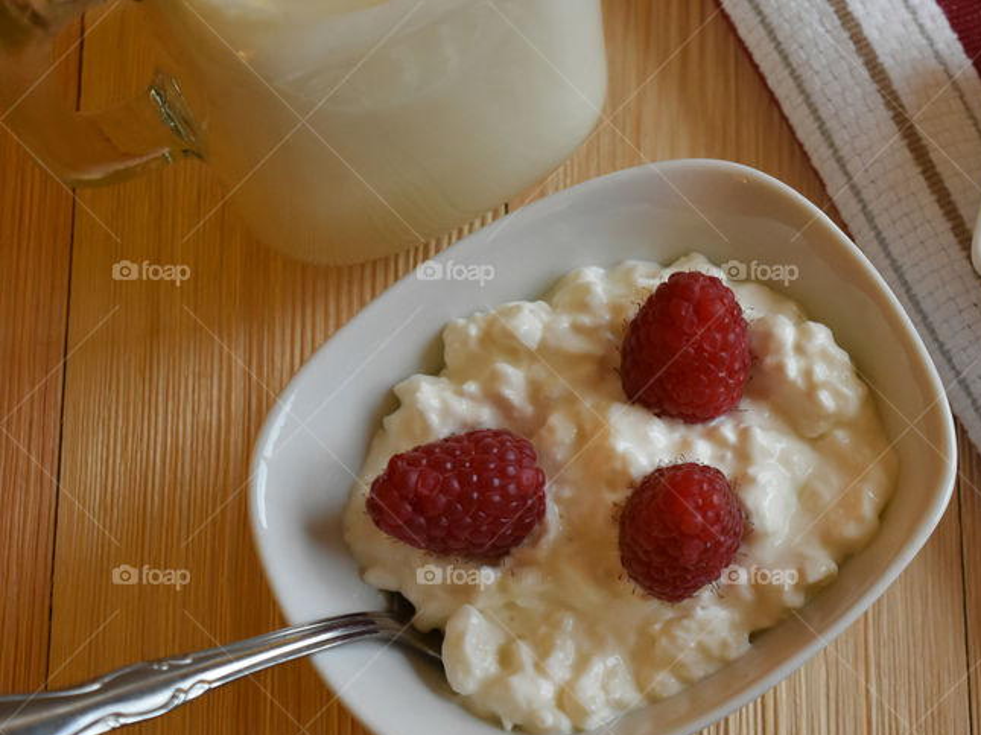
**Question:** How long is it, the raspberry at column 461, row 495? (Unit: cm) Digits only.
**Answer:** 2.5

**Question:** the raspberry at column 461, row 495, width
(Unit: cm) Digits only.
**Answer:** 1.7

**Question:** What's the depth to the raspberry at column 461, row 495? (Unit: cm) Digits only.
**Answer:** 29.4

